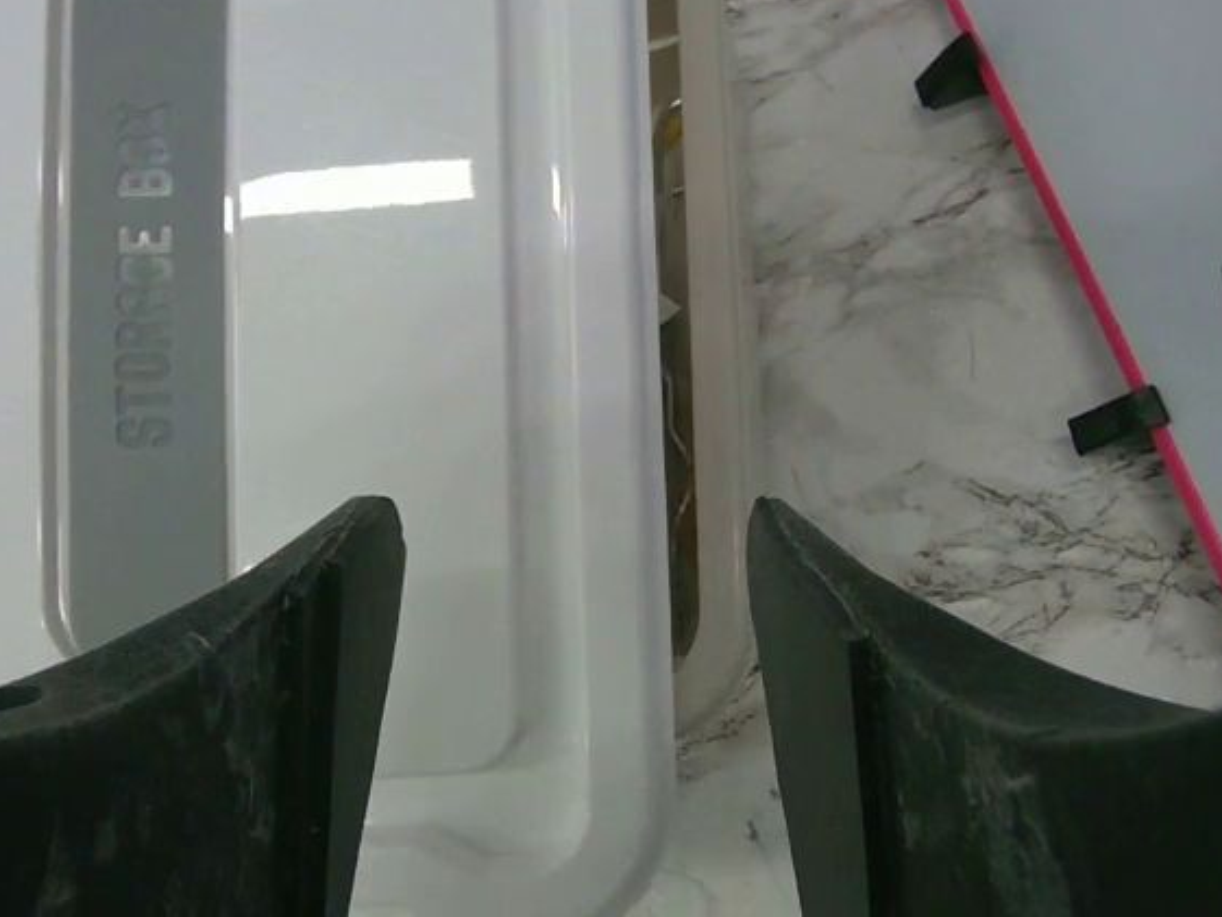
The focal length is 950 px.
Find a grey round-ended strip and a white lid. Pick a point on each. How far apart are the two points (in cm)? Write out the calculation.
Grey round-ended strip: at (140, 153), depth ≈ 19.7 cm
White lid: at (404, 284), depth ≈ 19.6 cm
Difference across the image ≈ 6.2 cm
Depth difference = 19.7 - 19.6 = 0.1 cm
Straight-line distance = √(difference across the image² + depth difference²) = √(6.2² + 0.1²) = 6.2 cm
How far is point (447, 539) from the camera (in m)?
0.193
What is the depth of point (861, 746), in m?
0.081
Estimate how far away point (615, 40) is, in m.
0.202
